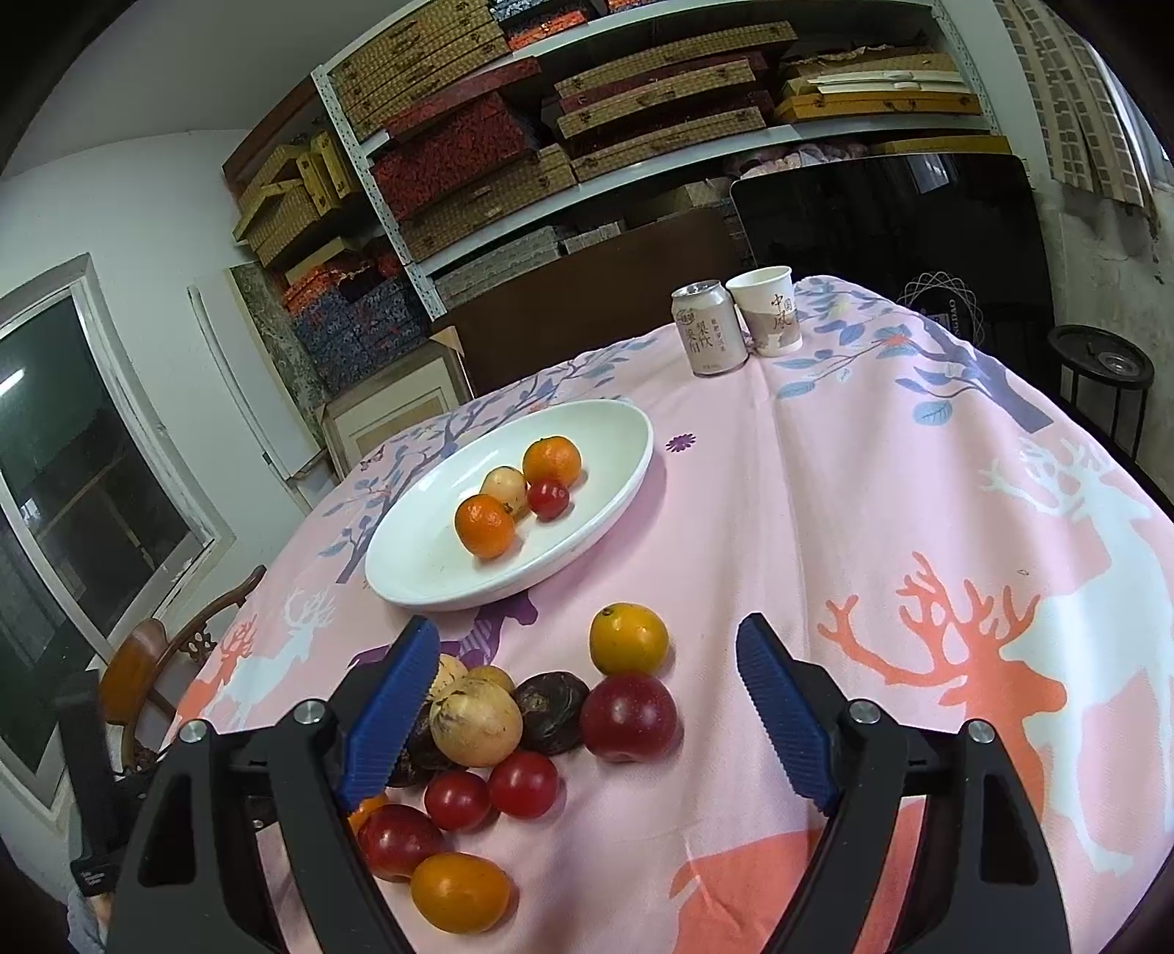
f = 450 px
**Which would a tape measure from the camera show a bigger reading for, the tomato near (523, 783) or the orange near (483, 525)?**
The orange

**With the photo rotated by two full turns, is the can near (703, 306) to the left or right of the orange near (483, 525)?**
Right

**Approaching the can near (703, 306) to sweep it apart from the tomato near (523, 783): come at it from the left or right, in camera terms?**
Left

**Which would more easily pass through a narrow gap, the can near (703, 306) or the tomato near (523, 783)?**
The tomato

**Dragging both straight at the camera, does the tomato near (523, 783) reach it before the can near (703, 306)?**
Yes

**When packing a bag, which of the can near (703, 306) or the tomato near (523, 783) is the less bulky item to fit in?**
The tomato

